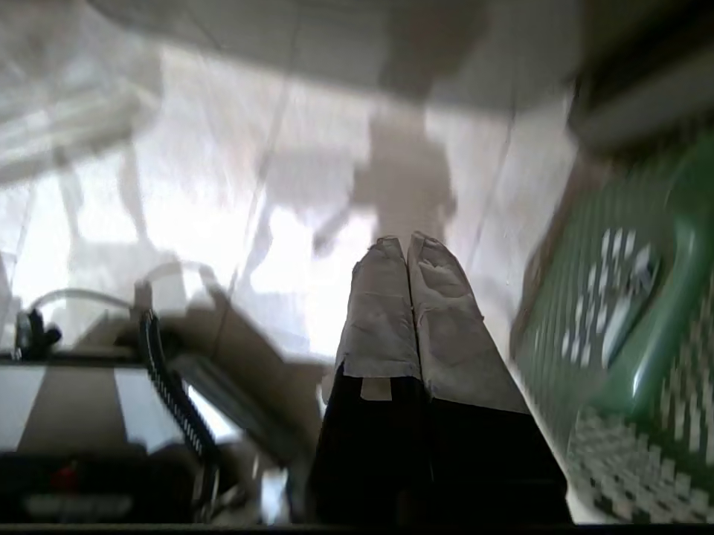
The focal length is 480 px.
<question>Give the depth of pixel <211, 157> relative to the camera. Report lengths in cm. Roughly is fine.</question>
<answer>74 centimeters.</answer>
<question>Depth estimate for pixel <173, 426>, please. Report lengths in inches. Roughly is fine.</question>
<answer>Approximately 20 inches.</answer>
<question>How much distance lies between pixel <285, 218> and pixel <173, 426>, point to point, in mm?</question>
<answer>Straight line: 345 millimeters.</answer>
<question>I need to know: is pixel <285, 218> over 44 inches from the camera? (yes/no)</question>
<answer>no</answer>
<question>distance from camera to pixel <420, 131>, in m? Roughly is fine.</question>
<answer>Approximately 0.72 meters.</answer>
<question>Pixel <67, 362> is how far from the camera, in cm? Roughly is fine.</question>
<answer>Around 54 centimeters.</answer>
